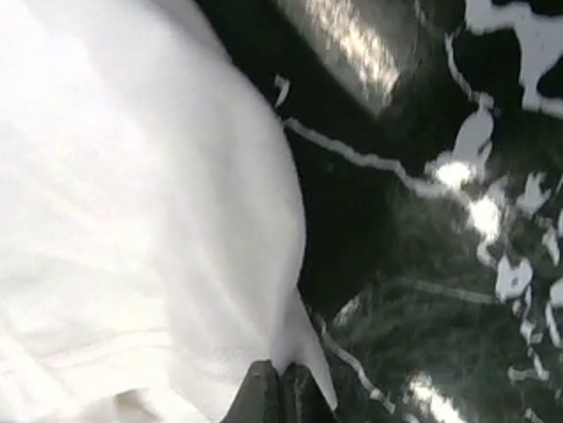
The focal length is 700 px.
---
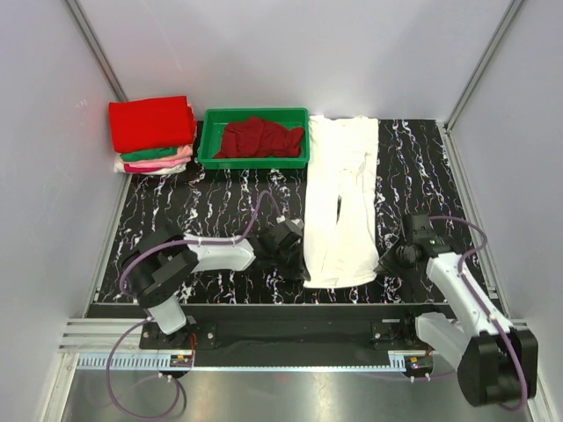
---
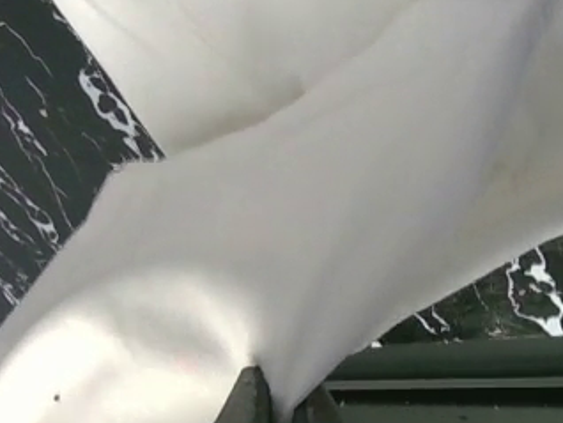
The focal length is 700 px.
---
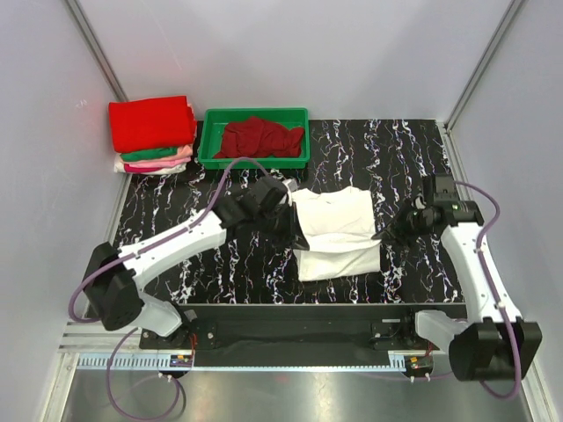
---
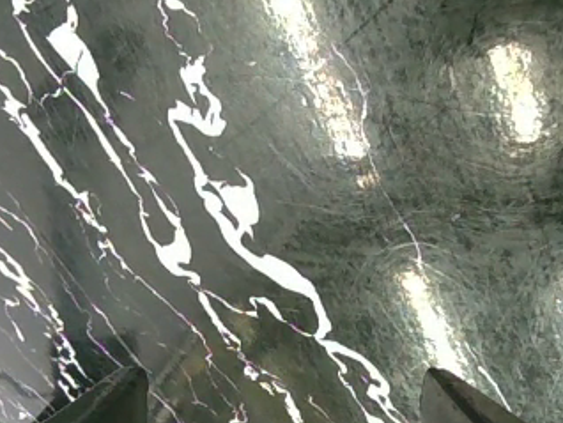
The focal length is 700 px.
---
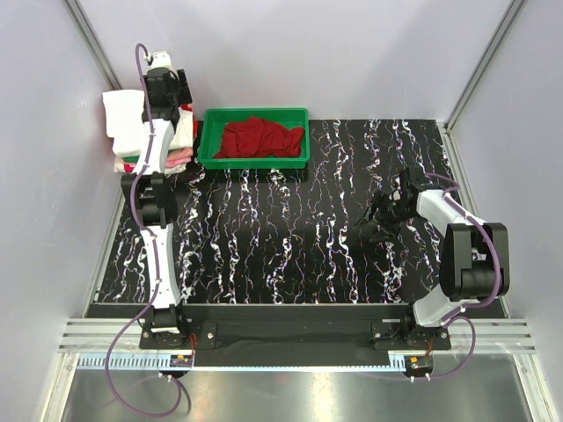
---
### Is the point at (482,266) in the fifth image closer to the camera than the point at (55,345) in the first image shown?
yes

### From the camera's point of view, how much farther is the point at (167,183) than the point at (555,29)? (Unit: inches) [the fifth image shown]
approx. 3.6 inches

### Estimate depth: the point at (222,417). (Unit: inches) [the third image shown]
approx. 4.3 inches

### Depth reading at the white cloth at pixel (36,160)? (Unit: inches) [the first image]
approx. 7.5 inches

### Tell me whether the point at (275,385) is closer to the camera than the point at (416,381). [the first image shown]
yes

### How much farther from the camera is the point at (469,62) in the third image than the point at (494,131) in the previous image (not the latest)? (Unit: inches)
2.1 inches

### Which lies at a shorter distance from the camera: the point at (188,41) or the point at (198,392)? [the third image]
the point at (198,392)

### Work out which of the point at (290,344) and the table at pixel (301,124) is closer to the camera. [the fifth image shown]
the table at pixel (301,124)

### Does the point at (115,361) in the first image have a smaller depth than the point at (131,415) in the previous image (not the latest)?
no

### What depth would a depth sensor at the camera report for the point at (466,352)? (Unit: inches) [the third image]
approx. 13.5 inches

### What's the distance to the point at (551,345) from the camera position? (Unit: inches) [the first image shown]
approx. 6.8 inches

